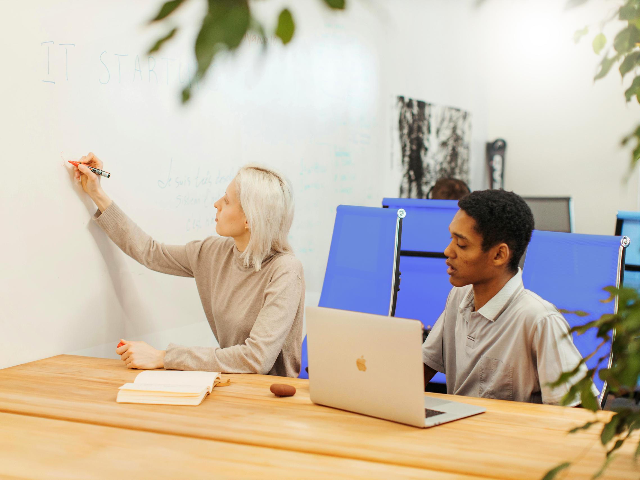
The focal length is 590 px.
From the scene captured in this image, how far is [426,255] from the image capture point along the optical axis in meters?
2.98

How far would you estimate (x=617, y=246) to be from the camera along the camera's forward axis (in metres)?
2.02

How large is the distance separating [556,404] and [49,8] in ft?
5.87

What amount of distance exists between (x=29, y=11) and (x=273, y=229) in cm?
94

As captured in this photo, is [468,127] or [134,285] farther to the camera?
[468,127]

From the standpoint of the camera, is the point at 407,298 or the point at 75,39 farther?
the point at 407,298

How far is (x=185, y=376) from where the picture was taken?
4.88ft

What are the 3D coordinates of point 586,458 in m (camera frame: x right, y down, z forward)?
(0.48, 0.39, 1.08)

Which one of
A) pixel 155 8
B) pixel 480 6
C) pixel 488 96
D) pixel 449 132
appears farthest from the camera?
pixel 488 96

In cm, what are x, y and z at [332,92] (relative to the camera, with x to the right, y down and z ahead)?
(8, -89, 360)

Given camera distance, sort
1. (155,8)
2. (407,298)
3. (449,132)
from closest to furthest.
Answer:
(155,8)
(407,298)
(449,132)

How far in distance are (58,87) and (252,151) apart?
1.17 meters

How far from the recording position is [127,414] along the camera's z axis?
127 centimetres

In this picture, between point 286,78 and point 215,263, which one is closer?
point 215,263

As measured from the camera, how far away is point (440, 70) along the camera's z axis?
516 centimetres

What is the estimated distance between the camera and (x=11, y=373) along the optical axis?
1.60 metres

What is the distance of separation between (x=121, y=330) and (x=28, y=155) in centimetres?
71

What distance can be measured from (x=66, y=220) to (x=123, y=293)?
0.39 m

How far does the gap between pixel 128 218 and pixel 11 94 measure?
0.52 m

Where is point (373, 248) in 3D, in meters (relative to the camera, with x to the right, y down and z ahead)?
(0.22, 0.04, 2.45)

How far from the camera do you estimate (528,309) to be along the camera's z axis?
5.18ft

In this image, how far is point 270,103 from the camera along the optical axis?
9.88ft

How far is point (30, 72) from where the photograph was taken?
170cm
